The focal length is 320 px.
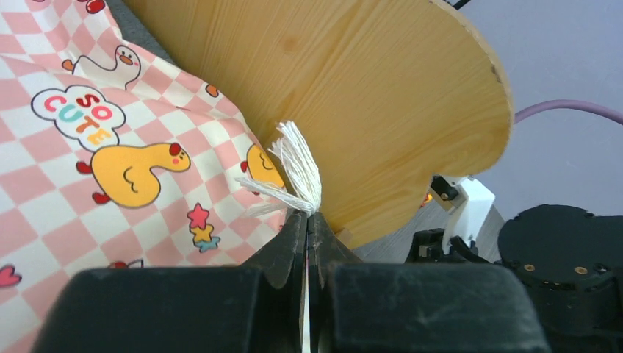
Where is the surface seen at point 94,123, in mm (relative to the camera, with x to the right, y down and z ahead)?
(-118, -30, 170)

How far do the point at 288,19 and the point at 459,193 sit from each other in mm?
190

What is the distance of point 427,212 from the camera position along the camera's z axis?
473mm

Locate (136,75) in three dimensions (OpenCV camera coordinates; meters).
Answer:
(-0.116, -0.068, 0.208)

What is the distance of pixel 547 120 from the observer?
50.2cm

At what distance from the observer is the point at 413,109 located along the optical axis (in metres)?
0.173

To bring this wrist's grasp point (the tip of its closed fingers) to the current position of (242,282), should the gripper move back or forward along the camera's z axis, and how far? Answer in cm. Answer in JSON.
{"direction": "back", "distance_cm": 11.5}

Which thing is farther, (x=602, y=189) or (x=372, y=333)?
(x=602, y=189)

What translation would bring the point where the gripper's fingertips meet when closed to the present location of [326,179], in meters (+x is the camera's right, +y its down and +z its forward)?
(0.014, -0.017, 0.097)

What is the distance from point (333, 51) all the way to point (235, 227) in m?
0.121

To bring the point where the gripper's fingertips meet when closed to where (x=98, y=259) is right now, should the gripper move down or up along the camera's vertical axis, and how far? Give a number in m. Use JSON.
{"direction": "down", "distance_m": 0.020}

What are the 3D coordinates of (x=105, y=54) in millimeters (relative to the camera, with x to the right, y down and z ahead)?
(-134, -80, 204)

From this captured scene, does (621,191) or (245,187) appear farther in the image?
(621,191)

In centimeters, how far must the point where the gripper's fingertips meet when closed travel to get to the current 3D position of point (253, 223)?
5.9

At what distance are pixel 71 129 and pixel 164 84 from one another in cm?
7.0

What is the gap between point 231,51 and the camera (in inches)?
9.57

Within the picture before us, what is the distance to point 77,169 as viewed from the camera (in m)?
0.156

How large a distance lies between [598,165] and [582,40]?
0.617 ft

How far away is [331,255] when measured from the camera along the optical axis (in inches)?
3.50

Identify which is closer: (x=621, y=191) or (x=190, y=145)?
(x=190, y=145)

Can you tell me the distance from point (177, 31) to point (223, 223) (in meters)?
0.181

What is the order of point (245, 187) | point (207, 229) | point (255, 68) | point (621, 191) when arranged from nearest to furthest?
point (207, 229), point (245, 187), point (255, 68), point (621, 191)

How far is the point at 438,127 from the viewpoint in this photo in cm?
16.9

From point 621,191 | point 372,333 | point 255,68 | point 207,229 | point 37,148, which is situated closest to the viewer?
point 372,333

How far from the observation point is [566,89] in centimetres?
47.0

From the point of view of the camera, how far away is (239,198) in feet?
0.681

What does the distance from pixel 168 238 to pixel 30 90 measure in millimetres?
103
